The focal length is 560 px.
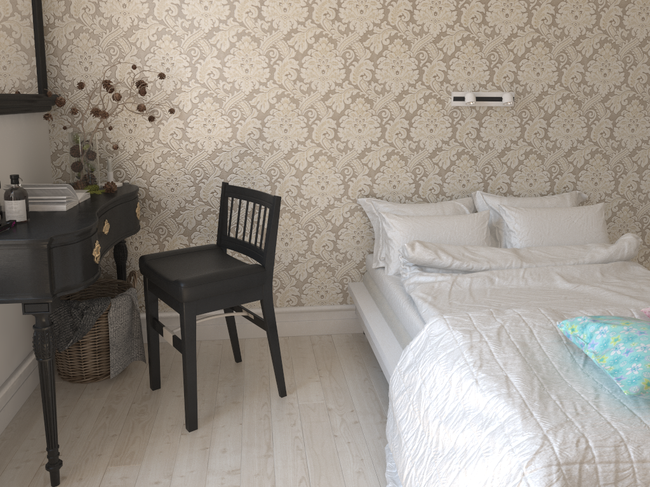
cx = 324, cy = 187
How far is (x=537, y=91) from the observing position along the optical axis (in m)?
2.90

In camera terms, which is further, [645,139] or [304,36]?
[645,139]

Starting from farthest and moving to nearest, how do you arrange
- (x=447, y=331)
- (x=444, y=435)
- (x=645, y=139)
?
(x=645, y=139), (x=447, y=331), (x=444, y=435)

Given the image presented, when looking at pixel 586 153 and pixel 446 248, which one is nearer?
pixel 446 248

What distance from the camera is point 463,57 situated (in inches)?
111

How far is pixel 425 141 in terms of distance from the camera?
2867 mm

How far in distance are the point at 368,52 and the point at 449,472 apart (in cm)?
194

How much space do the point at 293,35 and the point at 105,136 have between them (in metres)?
1.02

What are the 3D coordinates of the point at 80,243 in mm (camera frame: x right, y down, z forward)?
(-766, 176, 1757)

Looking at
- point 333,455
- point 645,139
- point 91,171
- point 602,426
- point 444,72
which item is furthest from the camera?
point 645,139

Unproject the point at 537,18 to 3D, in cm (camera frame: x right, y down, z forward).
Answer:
(108, -86, 284)

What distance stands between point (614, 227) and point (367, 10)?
5.90 ft

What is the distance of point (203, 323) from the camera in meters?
2.86

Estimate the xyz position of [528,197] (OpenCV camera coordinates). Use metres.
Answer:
(1.04, 0.05, 2.87)

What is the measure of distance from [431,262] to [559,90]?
1246 millimetres

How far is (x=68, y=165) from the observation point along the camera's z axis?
2665 millimetres

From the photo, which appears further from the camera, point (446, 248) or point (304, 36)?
point (304, 36)

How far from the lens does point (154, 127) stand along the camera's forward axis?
8.82 feet

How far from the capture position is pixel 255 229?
283cm

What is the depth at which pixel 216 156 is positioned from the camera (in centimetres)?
275

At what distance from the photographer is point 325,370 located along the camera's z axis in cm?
256

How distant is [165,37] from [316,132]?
84 cm

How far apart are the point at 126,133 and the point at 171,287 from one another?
0.98 metres
